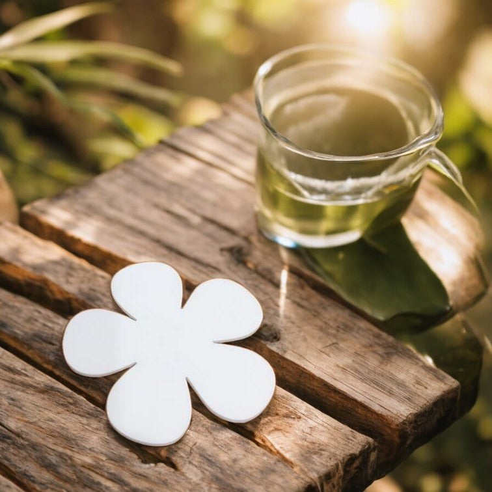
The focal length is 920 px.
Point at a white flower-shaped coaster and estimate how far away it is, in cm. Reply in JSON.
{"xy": [172, 352], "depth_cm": 42.0}
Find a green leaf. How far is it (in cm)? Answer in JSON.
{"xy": [384, 280], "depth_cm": 46.1}
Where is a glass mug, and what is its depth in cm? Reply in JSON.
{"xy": [340, 144], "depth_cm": 45.8}
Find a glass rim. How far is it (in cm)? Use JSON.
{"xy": [361, 56], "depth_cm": 48.6}
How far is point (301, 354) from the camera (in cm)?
43.1
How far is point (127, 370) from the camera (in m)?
0.41
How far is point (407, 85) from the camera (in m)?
0.47
